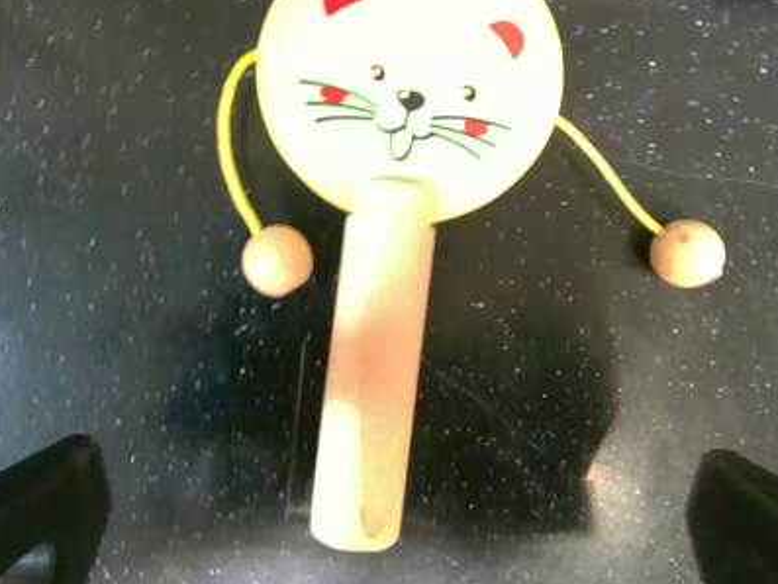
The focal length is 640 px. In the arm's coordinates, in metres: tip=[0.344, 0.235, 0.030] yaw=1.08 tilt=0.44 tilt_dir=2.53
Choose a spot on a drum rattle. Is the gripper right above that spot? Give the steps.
Drum rattle: at (408, 55)
Spot straight below the gripper: (400, 453)
Gap right in the picture ≈ 0.000 m
Gap up in the picture ≈ 0.060 m
Picture right, in the arm's axes = (cos(yaw), sin(yaw)) = (cos(1.08), sin(1.08)) = (0.471, 0.882)
Picture up, in the arm's axes = (-sin(yaw), cos(yaw)) = (-0.882, 0.471)
Move = gap right * picture right + gap up * picture up = 0.000 * (0.471, 0.882) + 0.060 * (-0.882, 0.471) = (-0.053, 0.028) m
New position = tip + move = (0.344, 0.235) + (-0.053, 0.028) = (0.291, 0.263) m
Length of the move = sqrt((-0.053)^2 + 0.028^2) = 0.060 m
Lined up (within 0.02 m)? 0.060 >= 0.02, so no
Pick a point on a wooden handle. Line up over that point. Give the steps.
Wooden handle: at (390, 234)
Spot straight below the gripper: (400, 453)
Gap right in the picture ≈ -0.002 m
Gap up in the picture ≈ 0.034 m
Picture right, in the arm's axes = (cos(yaw), sin(yaw)) = (cos(1.08), sin(1.08)) = (0.471, 0.882)
Picture up, in the arm's axes = (-sin(yaw), cos(yaw)) = (-0.882, 0.471)
Move = gap right * picture right + gap up * picture up = -0.002 * (0.471, 0.882) + 0.034 * (-0.882, 0.471) = (-0.031, 0.014) m
New position = tip + move = (0.344, 0.235) + (-0.031, 0.014) = (0.313, 0.249) m
Length of the move = sqrt((-0.031)^2 + 0.014^2) = 0.034 m
Lined up before the move (within 0.02 m)? 0.034 >= 0.02, so no
